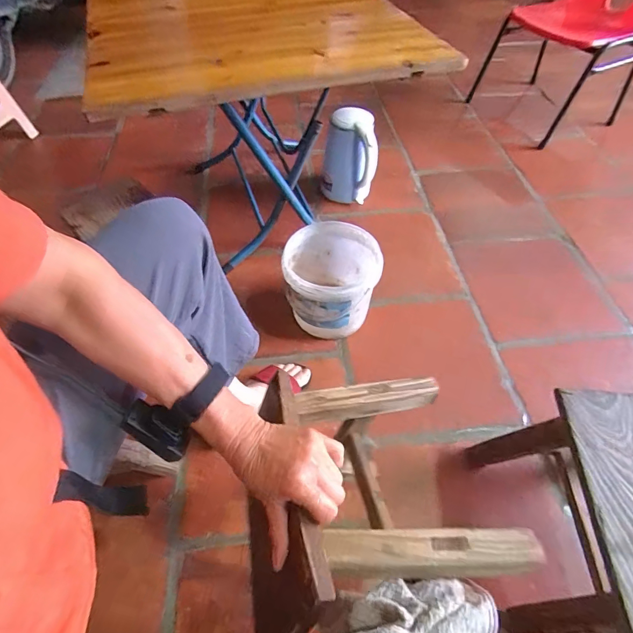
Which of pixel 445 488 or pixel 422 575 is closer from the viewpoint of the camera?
pixel 422 575

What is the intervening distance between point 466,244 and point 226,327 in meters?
0.848

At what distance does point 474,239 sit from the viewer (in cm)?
118.1

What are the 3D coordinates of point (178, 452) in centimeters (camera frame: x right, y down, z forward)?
(-14.2, 13.8, 39.5)

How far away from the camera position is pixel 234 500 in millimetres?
706

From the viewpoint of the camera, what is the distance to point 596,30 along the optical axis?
1524mm

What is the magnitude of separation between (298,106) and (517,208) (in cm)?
98.9

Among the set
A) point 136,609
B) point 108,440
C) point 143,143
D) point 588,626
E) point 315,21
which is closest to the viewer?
point 108,440

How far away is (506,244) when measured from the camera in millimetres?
1161

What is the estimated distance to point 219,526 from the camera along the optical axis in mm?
680

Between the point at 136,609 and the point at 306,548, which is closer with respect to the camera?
the point at 306,548

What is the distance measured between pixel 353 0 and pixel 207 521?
1170 millimetres

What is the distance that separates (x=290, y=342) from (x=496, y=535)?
1.926ft

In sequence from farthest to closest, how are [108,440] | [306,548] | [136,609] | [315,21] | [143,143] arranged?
[143,143]
[315,21]
[136,609]
[108,440]
[306,548]

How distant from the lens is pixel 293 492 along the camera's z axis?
1.186 feet

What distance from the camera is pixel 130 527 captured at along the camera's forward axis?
0.672m

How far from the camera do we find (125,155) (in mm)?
1317

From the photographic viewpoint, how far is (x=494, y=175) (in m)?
1.407

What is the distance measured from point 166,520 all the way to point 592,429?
0.678 m

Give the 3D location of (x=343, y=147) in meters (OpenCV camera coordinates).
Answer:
(0.073, -0.474, 1.088)

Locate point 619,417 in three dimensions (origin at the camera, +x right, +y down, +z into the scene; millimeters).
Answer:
(406, 135, 538)

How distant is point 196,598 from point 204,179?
1170 millimetres

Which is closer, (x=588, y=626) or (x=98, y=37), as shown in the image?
(x=588, y=626)
